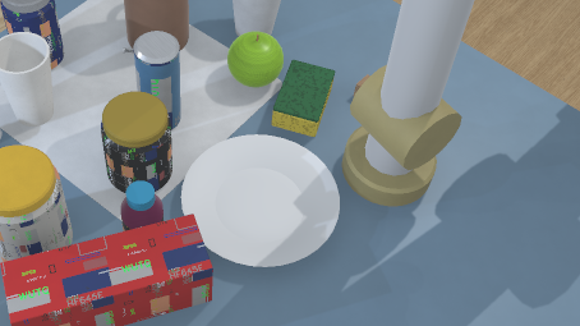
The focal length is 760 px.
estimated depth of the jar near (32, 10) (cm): 92.0
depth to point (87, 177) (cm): 91.6
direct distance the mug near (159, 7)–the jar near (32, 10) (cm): 15.8
